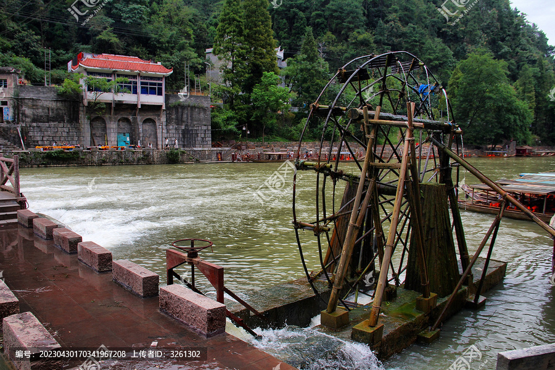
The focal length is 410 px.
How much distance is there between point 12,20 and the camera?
48125mm

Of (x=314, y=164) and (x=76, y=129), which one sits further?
(x=76, y=129)

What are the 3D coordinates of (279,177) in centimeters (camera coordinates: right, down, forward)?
(18, -58, 3369)

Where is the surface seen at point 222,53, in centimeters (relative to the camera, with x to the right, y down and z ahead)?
(-704, -1691, 5338)

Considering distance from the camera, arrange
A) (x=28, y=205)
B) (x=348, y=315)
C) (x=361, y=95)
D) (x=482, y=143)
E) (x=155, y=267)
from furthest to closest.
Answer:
(x=482, y=143), (x=28, y=205), (x=155, y=267), (x=361, y=95), (x=348, y=315)

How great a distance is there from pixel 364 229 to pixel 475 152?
63767 millimetres

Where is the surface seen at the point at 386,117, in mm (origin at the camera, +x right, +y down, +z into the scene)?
(1823, -1124, 6887)

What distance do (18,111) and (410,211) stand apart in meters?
43.1

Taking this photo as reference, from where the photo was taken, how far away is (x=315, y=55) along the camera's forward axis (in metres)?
57.2

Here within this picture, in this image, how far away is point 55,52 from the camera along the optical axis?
50906mm

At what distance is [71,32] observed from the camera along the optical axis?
52.5 m

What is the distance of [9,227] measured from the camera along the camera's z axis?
10.5 metres

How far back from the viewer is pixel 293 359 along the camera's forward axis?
17.3ft

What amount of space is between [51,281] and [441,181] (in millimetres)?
7270

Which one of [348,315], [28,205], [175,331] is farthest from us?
[28,205]

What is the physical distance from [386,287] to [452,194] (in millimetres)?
2512

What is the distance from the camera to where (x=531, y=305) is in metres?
8.37

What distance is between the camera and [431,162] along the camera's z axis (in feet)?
155

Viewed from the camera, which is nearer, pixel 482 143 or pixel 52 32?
pixel 52 32

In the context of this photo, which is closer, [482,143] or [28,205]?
[28,205]

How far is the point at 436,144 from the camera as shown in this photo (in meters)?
7.93

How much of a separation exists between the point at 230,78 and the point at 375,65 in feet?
153

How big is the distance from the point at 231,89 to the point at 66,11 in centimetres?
2307
